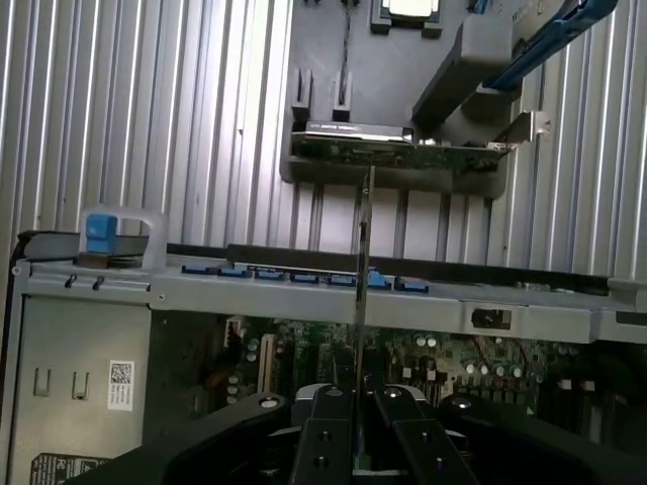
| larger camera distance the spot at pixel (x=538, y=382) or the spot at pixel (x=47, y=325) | spot at pixel (x=538, y=382) |
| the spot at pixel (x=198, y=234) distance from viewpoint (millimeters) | 372 |
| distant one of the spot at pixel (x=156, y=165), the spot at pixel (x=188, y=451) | spot at pixel (x=156, y=165) |
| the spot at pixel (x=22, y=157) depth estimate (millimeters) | 369 |
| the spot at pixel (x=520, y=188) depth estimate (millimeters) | 371 |
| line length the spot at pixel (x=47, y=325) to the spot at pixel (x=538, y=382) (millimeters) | 369 |
